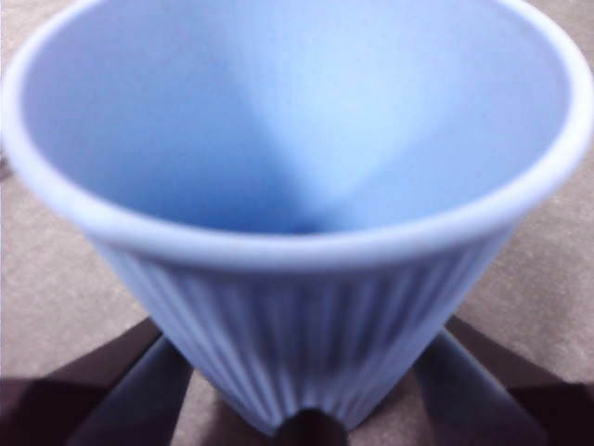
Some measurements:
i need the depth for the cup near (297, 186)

11.5 cm

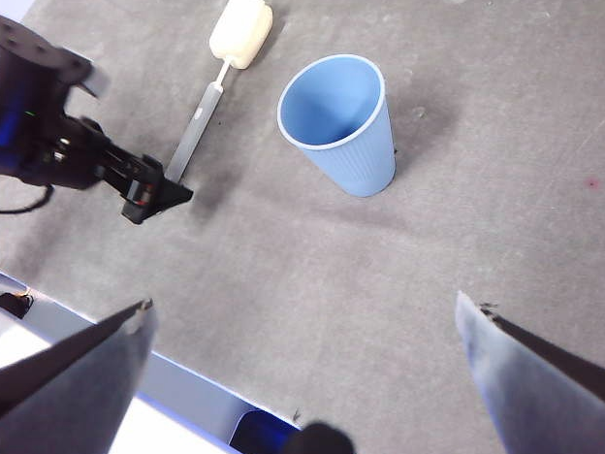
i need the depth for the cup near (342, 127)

40.0 cm

